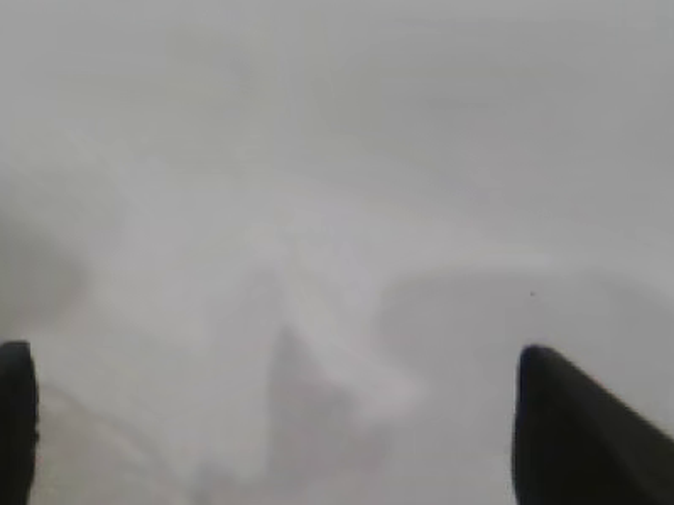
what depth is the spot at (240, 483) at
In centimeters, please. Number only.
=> 28.8
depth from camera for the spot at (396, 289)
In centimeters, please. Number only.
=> 29.2
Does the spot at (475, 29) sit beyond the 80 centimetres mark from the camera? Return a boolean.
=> false
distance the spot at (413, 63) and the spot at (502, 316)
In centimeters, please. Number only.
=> 9.8
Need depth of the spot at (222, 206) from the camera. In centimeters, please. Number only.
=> 31.3
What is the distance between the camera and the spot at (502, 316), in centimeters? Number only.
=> 28.3
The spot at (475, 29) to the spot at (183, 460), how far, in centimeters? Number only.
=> 18.3
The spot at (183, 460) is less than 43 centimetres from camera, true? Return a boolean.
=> true
